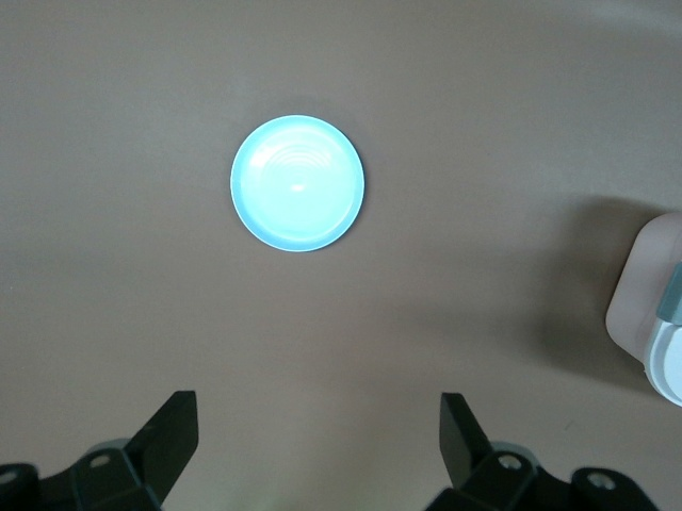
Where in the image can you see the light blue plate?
(297, 183)

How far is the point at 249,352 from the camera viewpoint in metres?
0.630

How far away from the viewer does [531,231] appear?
0.574 m

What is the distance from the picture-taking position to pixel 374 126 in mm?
565

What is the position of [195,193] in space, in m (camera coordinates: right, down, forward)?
(-0.215, -0.097, 0.595)

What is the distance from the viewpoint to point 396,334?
610mm

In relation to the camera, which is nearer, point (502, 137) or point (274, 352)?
point (502, 137)

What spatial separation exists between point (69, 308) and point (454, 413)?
0.684 m

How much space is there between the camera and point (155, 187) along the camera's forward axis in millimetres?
597

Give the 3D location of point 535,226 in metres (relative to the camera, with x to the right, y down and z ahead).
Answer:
(0.266, -0.047, 0.573)

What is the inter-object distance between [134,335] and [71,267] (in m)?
0.140

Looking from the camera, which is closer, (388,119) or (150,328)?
(388,119)

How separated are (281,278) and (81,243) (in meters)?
0.309

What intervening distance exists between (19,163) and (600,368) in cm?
90.6

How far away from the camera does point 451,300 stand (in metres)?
0.597

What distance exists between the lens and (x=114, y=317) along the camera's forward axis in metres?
0.634

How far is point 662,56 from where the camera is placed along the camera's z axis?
528 mm
